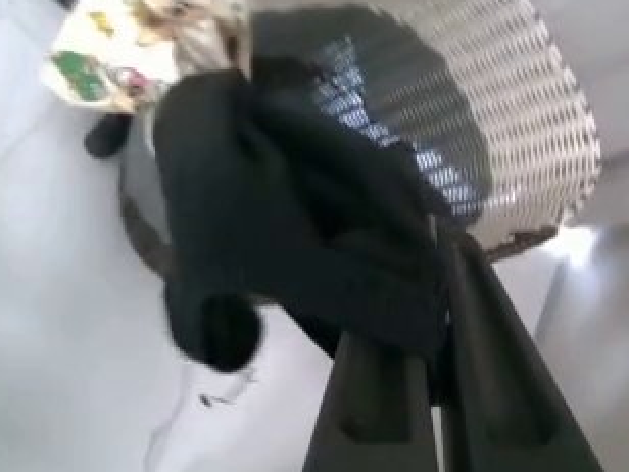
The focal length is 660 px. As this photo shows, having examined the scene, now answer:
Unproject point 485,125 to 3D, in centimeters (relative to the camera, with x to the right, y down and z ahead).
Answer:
(22.9, -14.8, 87.2)

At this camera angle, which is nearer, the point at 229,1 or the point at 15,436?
the point at 229,1

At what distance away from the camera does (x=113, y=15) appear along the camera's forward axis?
1.631 feet

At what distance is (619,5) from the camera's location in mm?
865

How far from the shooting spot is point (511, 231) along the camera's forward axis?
2.291 feet

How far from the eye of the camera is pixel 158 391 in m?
0.916

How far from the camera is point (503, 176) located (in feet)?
2.860

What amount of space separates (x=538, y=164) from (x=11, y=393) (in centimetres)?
71.5

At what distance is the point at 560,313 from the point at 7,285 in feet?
3.531

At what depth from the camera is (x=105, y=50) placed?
0.507 m

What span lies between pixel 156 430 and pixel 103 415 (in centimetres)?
7.7

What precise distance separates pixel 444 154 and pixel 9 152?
569 millimetres

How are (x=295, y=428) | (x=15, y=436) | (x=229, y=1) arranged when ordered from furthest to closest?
(x=295, y=428)
(x=15, y=436)
(x=229, y=1)

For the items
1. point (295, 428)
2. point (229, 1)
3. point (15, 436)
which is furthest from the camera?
point (295, 428)

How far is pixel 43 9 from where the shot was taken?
885mm

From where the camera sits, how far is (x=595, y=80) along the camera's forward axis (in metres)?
0.988

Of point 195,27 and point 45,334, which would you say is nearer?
point 195,27

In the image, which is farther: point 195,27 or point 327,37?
point 327,37

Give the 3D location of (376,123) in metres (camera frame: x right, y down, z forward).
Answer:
(0.093, -0.165, 0.971)

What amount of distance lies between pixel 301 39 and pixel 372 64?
4.53 inches

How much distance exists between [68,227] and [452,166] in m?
0.522

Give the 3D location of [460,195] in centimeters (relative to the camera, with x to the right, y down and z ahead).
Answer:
(20.5, -5.7, 91.2)

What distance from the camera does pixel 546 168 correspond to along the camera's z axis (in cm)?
82.7
